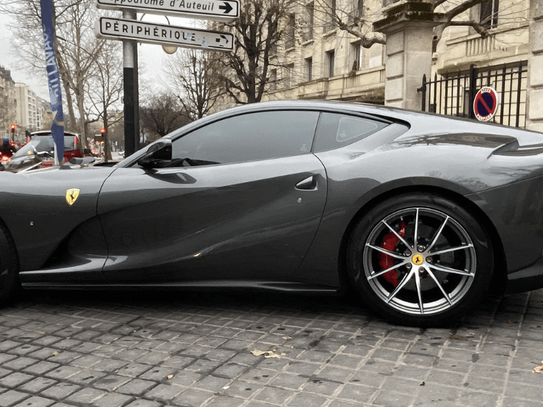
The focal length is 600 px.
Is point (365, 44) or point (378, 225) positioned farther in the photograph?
point (365, 44)

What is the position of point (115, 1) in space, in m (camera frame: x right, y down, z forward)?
(-1.83, -2.37, 7.06)

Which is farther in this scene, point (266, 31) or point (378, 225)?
point (266, 31)

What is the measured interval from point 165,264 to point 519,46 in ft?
57.7

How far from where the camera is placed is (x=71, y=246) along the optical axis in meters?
3.89

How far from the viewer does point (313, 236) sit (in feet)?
11.7

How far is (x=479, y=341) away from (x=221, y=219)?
1.61m

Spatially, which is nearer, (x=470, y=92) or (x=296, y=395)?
(x=296, y=395)

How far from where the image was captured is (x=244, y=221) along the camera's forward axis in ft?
12.0

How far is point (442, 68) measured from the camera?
2119cm

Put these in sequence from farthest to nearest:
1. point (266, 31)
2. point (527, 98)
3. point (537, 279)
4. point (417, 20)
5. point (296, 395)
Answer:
point (266, 31), point (417, 20), point (527, 98), point (537, 279), point (296, 395)

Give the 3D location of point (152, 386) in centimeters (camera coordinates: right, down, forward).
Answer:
(-54, 83, 272)

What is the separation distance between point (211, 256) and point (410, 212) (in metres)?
1.21

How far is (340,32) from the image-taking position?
32.4m

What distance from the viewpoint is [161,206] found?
12.3 ft

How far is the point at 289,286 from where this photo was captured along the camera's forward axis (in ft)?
12.0

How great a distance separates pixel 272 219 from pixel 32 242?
1.60 m

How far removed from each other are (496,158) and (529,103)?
5895 mm

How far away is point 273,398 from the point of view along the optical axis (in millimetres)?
2573

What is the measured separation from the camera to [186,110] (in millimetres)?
40967

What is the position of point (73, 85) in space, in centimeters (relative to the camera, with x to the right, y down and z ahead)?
(-1338, -797, 4060)

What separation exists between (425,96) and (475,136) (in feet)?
24.3

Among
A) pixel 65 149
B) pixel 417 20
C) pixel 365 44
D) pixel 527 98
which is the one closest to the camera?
pixel 527 98
